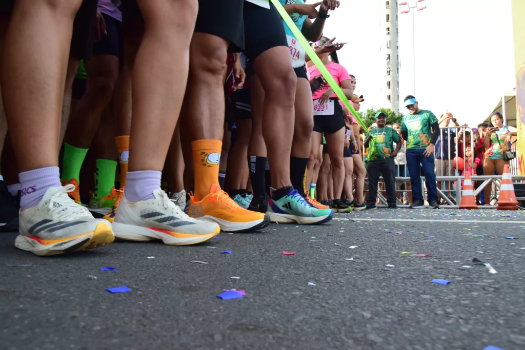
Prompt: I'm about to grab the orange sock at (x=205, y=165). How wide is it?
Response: My estimate is 7 centimetres.

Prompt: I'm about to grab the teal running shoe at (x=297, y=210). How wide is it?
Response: My estimate is 11 centimetres.

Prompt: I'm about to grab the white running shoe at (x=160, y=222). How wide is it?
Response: My estimate is 11 centimetres.

